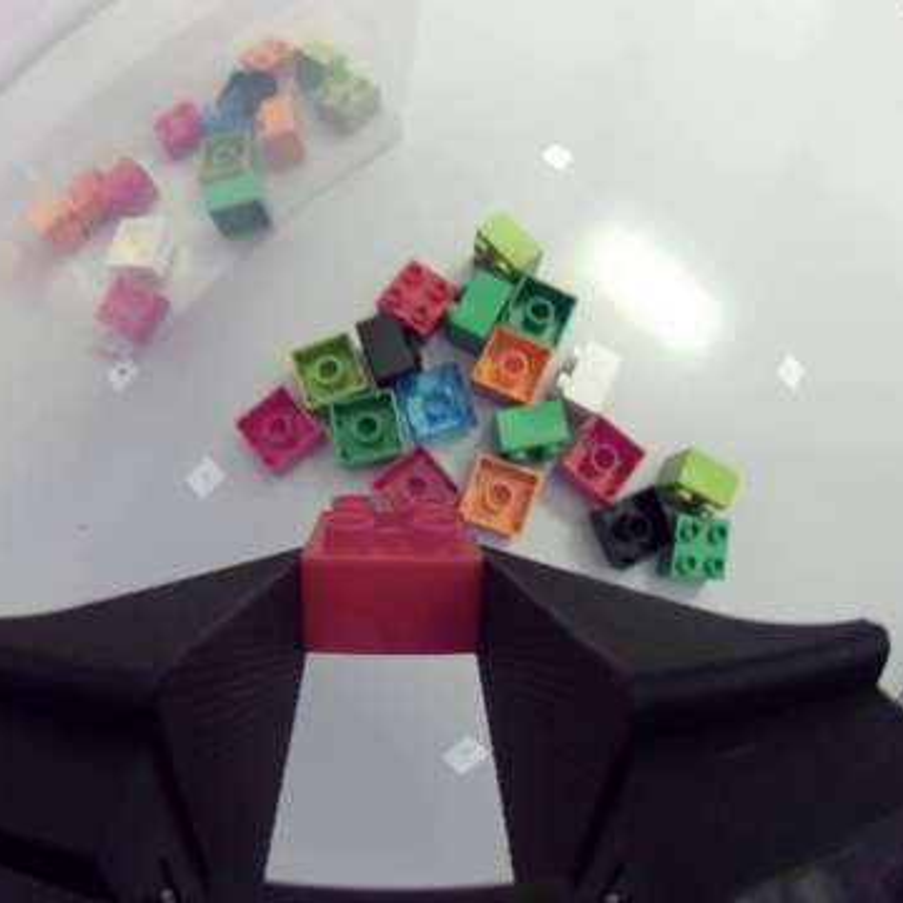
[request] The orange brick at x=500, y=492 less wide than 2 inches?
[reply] Yes
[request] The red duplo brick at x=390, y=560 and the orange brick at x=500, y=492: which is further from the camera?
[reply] orange brick
